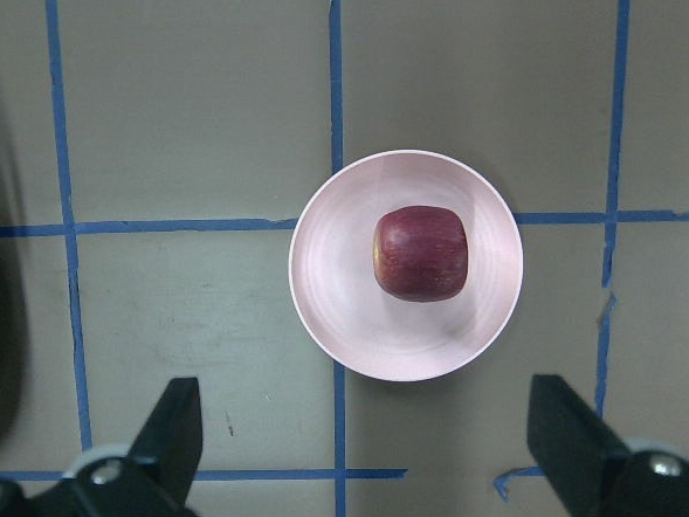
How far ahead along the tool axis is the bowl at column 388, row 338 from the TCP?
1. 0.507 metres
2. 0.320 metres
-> 2. 0.320 metres
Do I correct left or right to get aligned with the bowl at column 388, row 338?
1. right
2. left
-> 1. right
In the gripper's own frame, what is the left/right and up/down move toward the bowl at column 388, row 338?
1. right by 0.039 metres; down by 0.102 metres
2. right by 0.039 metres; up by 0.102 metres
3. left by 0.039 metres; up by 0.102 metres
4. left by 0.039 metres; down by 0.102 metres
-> 1. right by 0.039 metres; down by 0.102 metres
